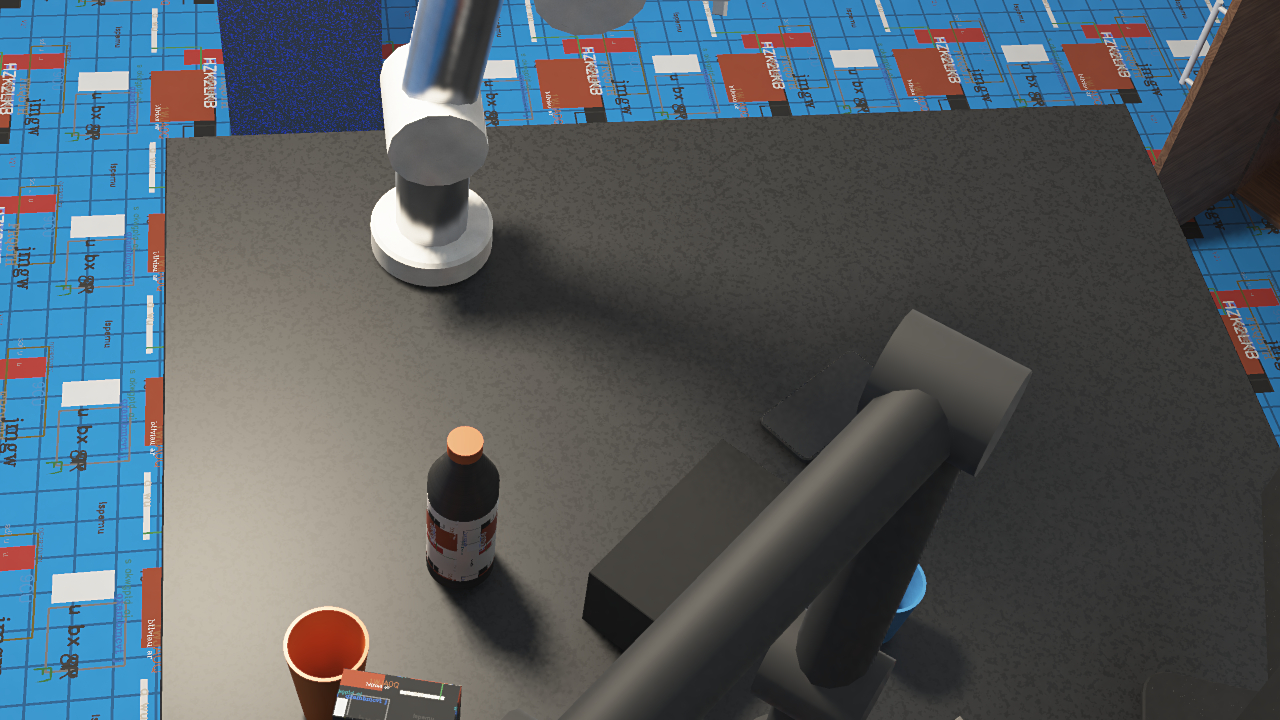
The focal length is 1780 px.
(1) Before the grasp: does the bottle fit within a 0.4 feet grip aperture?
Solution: Yes.
